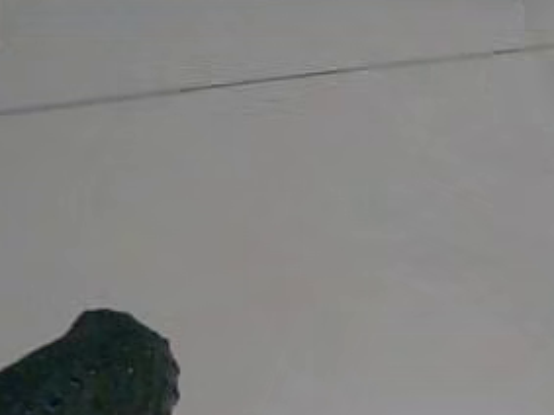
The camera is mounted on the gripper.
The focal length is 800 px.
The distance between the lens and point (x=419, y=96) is 79.2 centimeters.
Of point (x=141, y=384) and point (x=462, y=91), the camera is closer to point (x=141, y=384).
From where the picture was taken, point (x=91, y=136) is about 81.1 centimeters away.
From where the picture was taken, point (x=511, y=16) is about 81.6 centimeters away.
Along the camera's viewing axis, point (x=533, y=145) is 75.8 centimeters out.
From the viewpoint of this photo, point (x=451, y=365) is 66.2 centimeters away.
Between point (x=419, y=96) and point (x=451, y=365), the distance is 28.0 centimeters.
